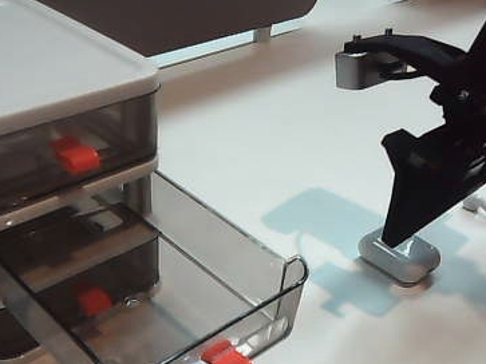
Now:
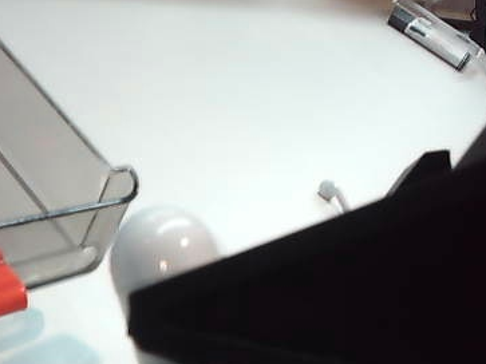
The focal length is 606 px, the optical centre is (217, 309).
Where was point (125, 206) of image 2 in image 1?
[301, 286]
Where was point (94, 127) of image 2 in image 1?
[256, 212]
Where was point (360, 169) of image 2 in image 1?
out of view
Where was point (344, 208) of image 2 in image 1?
out of view
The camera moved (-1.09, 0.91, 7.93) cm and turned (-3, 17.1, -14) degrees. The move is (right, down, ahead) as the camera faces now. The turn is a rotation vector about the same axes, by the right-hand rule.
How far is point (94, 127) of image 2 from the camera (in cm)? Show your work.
Match in image 1: (256, 212)
Lens distortion: small
Without the rotation = (256, 212) rotated by (3, -17.1, 14) degrees = (101, 167)
Shift in y = 167 − 127 = 40 px
Pixels from centre = 167 − 309 = -142 px
Depth = (focal length × move down − pixels from centre × move ahead) / shift = (606 × 0.91 − (-142) × 7.93) / 40 = (551.46 − (-1126.06)) / 40 = 1677.52 / 40 = 41.9 cm
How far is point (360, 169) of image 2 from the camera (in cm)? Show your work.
Match in image 1: out of view, so can't triangulate
Estimated depth ≈ 56.5 cm
